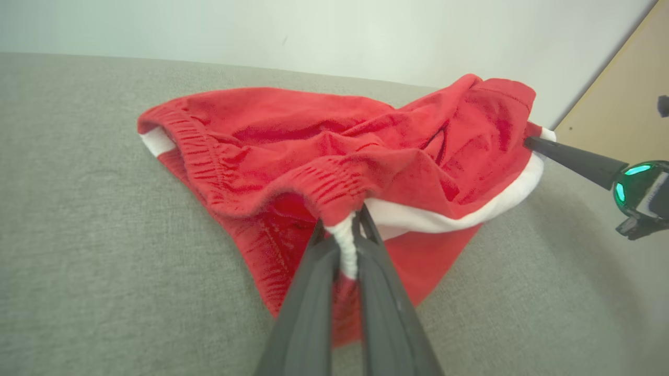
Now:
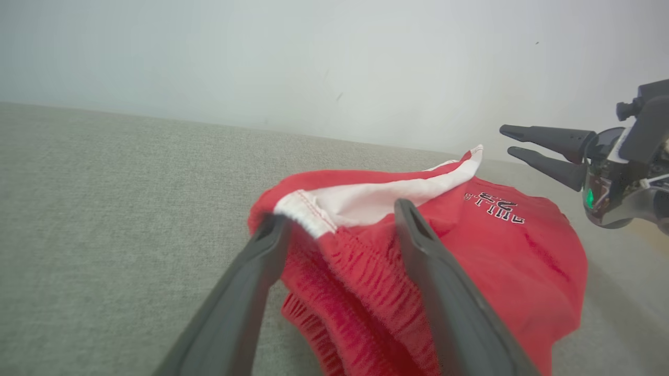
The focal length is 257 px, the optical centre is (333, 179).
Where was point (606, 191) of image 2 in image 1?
moved
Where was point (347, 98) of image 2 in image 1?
[290, 39]
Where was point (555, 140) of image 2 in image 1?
moved
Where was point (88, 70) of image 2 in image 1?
[56, 34]
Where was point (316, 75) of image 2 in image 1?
[257, 20]
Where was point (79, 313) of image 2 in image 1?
[83, 129]
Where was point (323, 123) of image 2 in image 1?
[273, 66]
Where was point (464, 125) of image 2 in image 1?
[405, 58]
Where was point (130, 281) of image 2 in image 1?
[113, 118]
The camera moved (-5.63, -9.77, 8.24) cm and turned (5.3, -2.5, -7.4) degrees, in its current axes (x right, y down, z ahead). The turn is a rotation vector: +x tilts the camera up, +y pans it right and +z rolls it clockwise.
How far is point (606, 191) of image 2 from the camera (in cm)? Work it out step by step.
Match in image 1: it moved, so can't triangulate
Depth ~ 18.8 cm
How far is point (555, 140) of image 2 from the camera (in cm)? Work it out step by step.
Match in image 1: it moved, so can't triangulate
Depth ~ 21.8 cm
